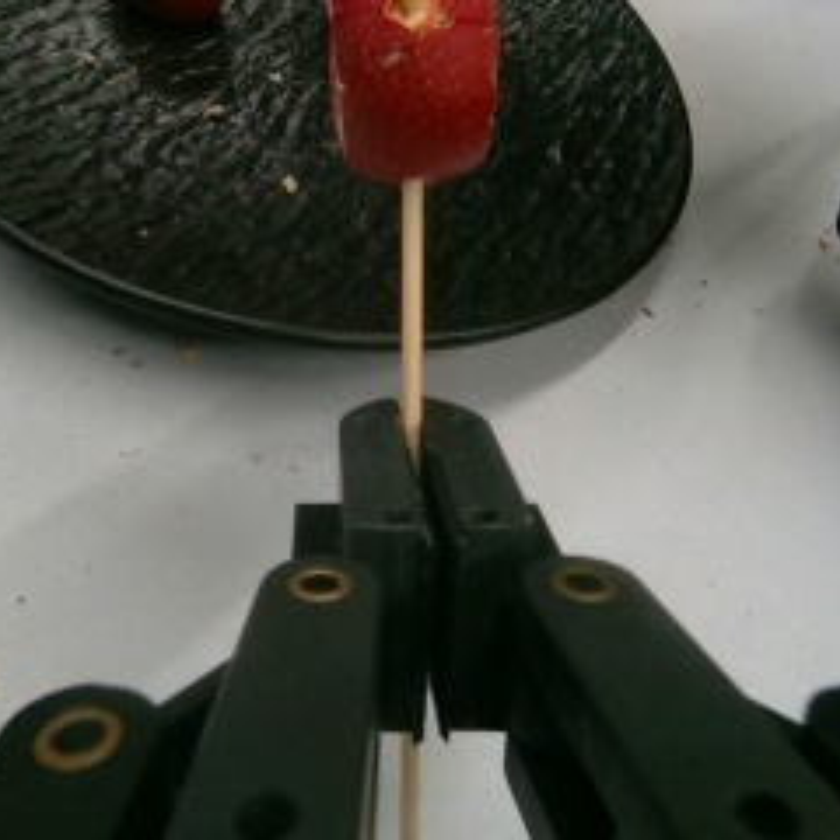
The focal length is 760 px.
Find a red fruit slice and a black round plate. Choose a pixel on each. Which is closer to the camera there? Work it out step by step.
Red fruit slice: pixel (414, 47), depth ~ 8.2 cm
Black round plate: pixel (120, 134), depth ~ 16.7 cm
Compare the depths: 8.2 < 16.7
Answer: red fruit slice
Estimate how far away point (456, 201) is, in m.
0.18
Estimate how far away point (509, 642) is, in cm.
7.5
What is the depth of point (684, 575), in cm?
15.3
